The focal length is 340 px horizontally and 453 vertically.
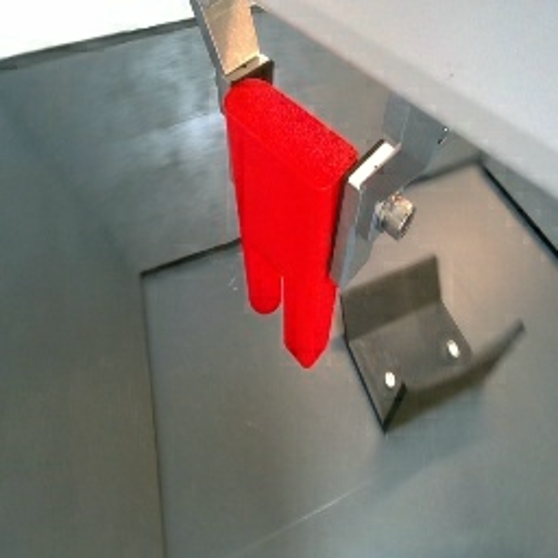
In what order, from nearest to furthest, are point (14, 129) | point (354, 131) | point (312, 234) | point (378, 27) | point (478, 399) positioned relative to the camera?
1. point (378, 27)
2. point (312, 234)
3. point (478, 399)
4. point (14, 129)
5. point (354, 131)

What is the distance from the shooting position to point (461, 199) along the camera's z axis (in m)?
0.473

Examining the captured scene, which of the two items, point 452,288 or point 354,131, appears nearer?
point 452,288

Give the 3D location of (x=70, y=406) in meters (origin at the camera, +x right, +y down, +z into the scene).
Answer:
(-0.162, 0.075, 0.271)

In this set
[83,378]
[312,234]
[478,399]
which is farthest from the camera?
[478,399]

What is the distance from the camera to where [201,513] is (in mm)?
294

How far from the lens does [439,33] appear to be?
0.062 meters

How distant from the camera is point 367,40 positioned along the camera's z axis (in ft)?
0.239

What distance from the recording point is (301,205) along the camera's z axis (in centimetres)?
11.7

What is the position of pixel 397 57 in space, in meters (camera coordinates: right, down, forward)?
(0.025, -0.034, 0.069)

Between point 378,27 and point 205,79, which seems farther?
point 205,79

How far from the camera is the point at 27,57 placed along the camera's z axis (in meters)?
0.374

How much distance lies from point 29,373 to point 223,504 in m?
0.175

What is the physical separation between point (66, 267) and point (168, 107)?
7.03 inches

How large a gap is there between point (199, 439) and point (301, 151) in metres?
0.267

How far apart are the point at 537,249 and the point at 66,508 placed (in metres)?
0.537

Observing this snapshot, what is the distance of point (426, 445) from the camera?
1.040 feet

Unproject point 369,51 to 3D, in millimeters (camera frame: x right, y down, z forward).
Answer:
(21, -37, 73)

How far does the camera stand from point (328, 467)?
12.20 inches

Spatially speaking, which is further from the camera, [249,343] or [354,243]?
[249,343]

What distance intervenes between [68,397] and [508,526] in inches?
14.69

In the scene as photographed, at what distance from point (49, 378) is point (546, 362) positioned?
0.472 m

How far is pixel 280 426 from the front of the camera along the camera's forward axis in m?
0.328
